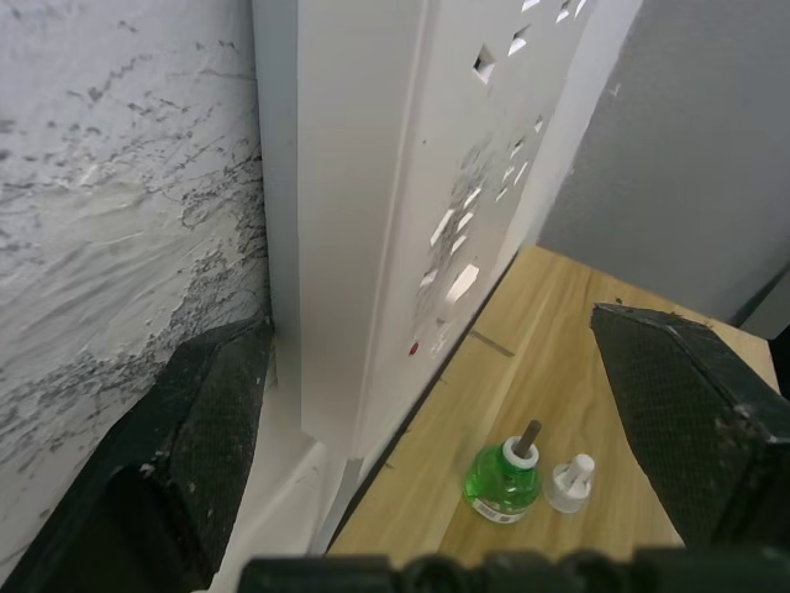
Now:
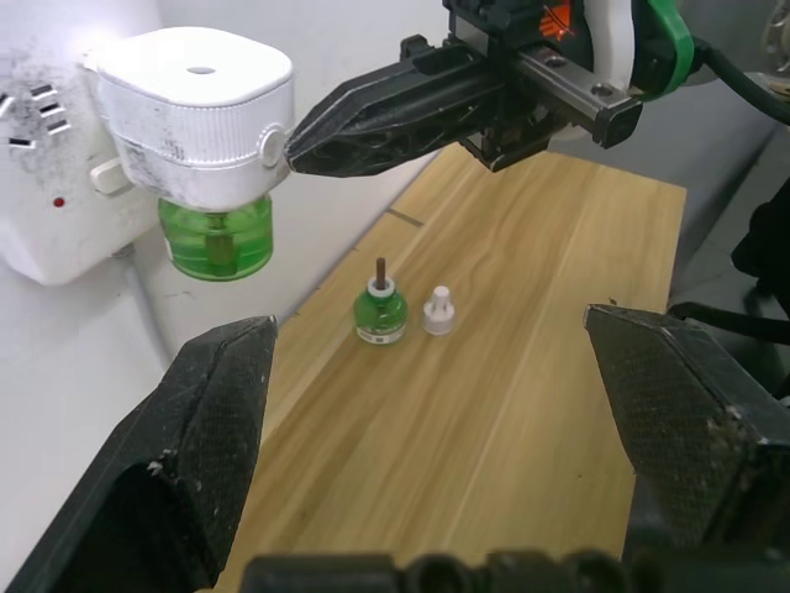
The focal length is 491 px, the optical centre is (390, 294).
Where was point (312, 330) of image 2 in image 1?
[409, 493]
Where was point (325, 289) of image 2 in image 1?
[416, 433]
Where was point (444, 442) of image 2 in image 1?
out of view
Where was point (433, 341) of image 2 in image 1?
[563, 522]
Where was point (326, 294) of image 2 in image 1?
[419, 440]
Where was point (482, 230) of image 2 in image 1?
[578, 368]
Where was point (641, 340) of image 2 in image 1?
on the gripper
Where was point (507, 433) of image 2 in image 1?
out of view
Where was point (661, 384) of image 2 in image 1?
on the gripper
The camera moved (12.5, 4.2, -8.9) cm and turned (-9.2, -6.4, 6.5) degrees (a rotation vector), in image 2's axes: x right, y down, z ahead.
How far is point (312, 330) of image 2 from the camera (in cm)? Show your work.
Same point in image 1: (409, 493)
Lens distortion: small
With the camera's turn undone = (409, 493) rotated by (9.2, 6.4, -6.5) degrees = (479, 402)
Parallax in x = 479 - 312 = 167 px
Pixels from centre = 479 - 390 = 89 px
Depth = (focal length × move right - pixels from centre × move ahead) / parallax = (491 × 12.5 - 89 × (-8.9)) / 167 = (6137.5 - (-792.1)) / 167 = 6929.6 / 167 = 41.5 cm
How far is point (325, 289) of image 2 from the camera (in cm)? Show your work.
Same point in image 1: (416, 433)
Lens distortion: small
With the camera's turn undone = (416, 433) rotated by (9.2, 6.4, -6.5) degrees = (481, 345)
Parallax in x = 481 - 325 = 156 px
Pixels from centre = 481 - 390 = 91 px
Depth = (focal length × move right - pixels from centre × move ahead) / parallax = (491 × 12.5 - 91 × (-8.9)) / 156 = (6137.5 - (-809.9)) / 156 = 6947.4 / 156 = 44.5 cm
